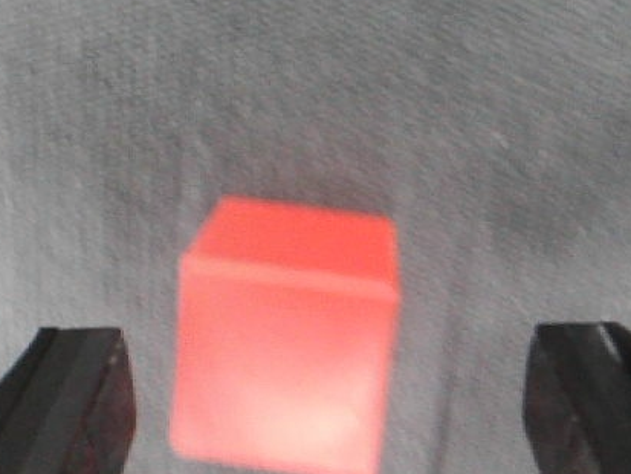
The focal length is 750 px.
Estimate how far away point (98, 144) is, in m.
0.14
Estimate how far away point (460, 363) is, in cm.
14.5
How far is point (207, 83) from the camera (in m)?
0.13
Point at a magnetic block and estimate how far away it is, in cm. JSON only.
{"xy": [291, 291], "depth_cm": 11.2}
